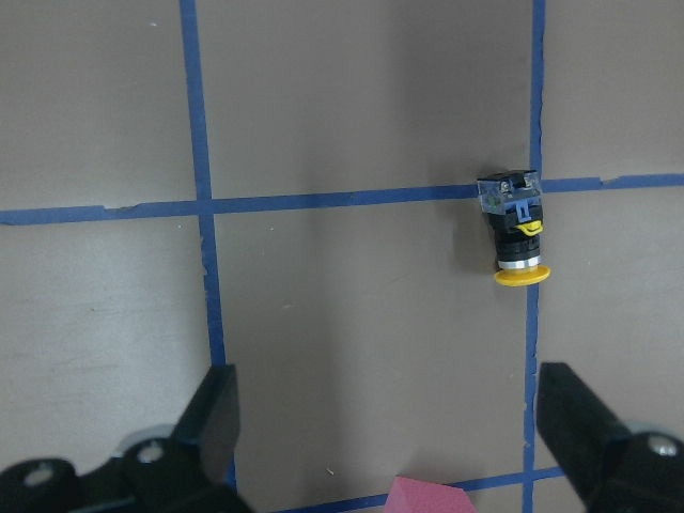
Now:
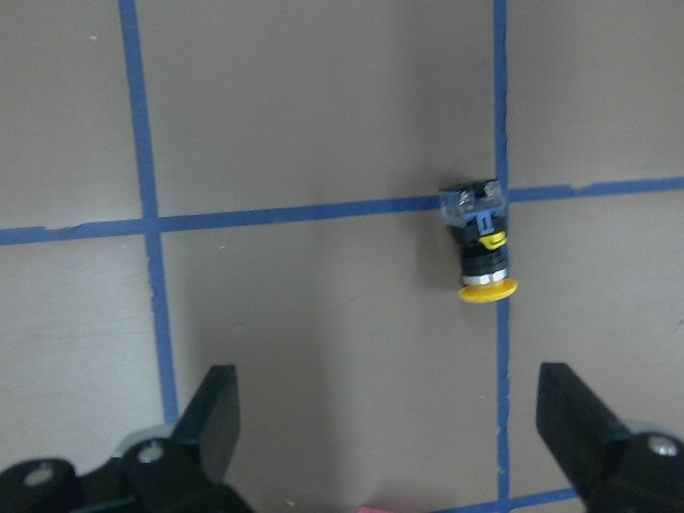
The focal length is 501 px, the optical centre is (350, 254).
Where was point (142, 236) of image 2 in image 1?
[196, 217]
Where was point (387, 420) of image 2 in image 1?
[420, 396]
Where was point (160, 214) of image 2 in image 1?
[214, 196]
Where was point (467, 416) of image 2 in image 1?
[495, 394]
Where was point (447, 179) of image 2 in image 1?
[484, 169]
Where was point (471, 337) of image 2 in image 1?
[502, 319]
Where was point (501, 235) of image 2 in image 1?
[538, 223]
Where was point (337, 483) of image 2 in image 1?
[372, 455]
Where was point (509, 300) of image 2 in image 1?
[540, 285]
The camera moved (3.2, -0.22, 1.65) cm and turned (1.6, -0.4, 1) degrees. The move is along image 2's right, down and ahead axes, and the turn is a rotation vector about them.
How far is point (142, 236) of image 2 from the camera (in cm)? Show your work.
In image 1: (196, 217)
Lens distortion: small
Without the rotation = (196, 217) rotated by (-1.6, 0.4, -1) degrees = (200, 234)
Shift in x = 200 - 142 = 58 px
Pixels from centre = 200 - 350 = -150 px
Depth = (focal length × move right - pixels from centre × move ahead) / shift = (501 × 3.2 - (-150) × 1.65) / 58 = (1603.2 - (-247.5)) / 58 = 1850.7 / 58 = 31.9 cm
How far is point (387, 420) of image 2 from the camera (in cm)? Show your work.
In image 1: (420, 396)
Lens distortion: small
Without the rotation = (420, 396) rotated by (-1.6, 0.4, -1) degrees = (427, 410)
Shift in x = 427 - 387 = 40 px
Pixels from centre = 427 - 350 = 77 px
Depth = (focal length × move right - pixels from centre × move ahead) / shift = (501 × 3.2 - 77 × 1.65) / 40 = (1603.2 - 127.05) / 40 = 1476.15 / 40 = 36.9 cm
